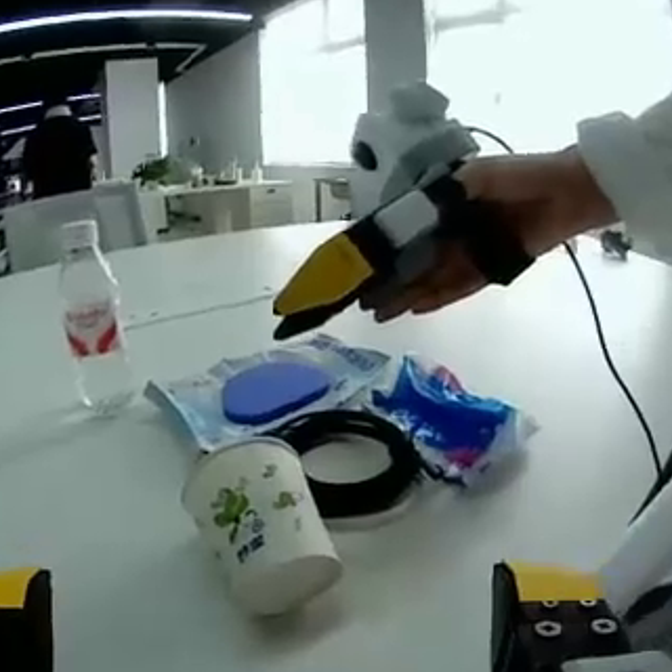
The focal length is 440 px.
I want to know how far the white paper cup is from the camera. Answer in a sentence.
The photo places the white paper cup at a depth of 21.8 centimetres.
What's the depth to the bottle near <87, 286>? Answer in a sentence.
From the lens, the bottle near <87, 286> is about 34.0 centimetres away.
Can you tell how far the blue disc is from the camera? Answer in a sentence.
Along the camera's viewing axis, the blue disc is 40.0 centimetres out.
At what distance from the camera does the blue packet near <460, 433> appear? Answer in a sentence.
The blue packet near <460, 433> lies at roughly 32.8 centimetres from the camera.
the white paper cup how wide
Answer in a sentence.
A grasp on the white paper cup requires a jaw opening of about 5.7 centimetres.
